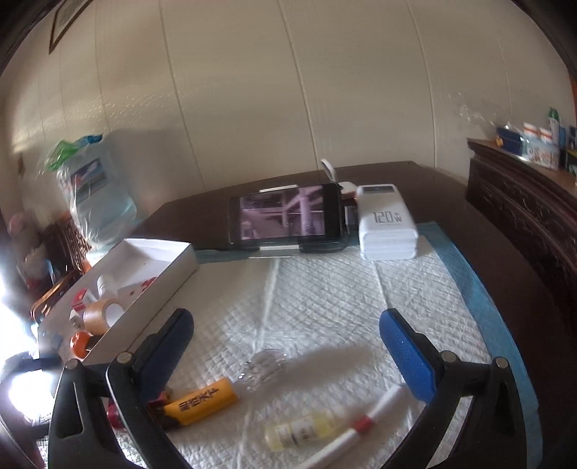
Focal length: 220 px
Input: If you scatter-plot the objects' pixel coordinates on matplotlib's default y-up axes without inverting them, which of the phone at (307, 217) or the small yellow bottle at (315, 425) is plotted lower?
Output: the phone
Input: Going to the yellow tube at (217, 396) after the small yellow bottle at (315, 425), would the gripper head right or left?
Output: left
Input: If my eyes are on the phone at (307, 217) and I'm where the camera is, should I glance left or right to spot the yellow tube at (217, 396)?
Output: left
Input: If you cropped rows off the bottom of the photo one at a time, which of the yellow tube at (217, 396) or the phone at (307, 217) would disappear first?
Output: the yellow tube
Input: If the lens is focused on the small yellow bottle at (315, 425), should I tell the photographer to turn the focus nearer or farther to sharpen the phone at (307, 217)?
Output: farther
